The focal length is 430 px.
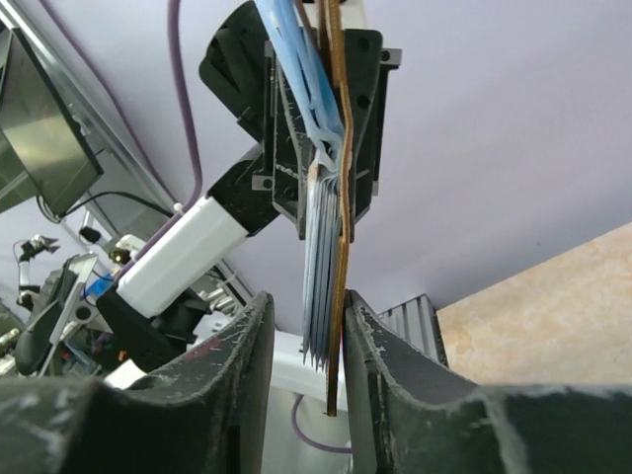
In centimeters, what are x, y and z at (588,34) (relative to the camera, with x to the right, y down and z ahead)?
(37.4, -27.9, 57.8)

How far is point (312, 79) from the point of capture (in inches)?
4.90

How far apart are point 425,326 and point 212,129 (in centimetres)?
47.7

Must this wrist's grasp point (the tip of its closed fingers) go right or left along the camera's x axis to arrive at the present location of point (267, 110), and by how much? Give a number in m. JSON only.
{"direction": "left", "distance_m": 0.027}

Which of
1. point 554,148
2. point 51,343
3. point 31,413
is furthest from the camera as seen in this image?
point 554,148

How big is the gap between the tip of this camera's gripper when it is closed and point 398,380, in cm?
7.7

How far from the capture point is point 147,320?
18.62 inches

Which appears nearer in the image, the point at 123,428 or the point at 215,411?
the point at 123,428

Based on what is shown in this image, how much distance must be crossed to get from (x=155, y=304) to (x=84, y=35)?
0.470 meters

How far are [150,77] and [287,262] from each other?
38.1 cm

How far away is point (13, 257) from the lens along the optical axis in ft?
10.582

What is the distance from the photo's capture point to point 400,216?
72.9cm

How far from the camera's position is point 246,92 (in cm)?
32.6

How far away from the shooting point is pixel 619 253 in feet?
1.939

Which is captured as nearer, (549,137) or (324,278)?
(324,278)

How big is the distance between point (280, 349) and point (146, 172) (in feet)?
1.376

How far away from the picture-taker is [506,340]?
58.6cm

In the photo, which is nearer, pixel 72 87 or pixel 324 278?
pixel 324 278

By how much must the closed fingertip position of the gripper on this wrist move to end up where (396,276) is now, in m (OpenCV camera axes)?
(0.150, 0.050, 0.630)

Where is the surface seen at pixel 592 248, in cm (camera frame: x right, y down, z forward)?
(41.3, 1.7, 63.0)

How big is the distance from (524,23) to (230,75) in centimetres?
46.9

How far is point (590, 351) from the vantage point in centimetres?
49.5

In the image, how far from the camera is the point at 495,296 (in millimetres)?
673

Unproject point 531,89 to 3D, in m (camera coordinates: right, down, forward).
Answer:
(0.315, -0.215, 0.616)

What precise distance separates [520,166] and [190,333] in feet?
1.788

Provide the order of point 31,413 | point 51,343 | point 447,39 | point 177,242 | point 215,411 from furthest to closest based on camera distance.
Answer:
point 447,39 → point 51,343 → point 177,242 → point 215,411 → point 31,413

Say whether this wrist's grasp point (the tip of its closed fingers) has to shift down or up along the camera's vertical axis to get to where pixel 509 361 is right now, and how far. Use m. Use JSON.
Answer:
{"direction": "down", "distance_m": 0.142}
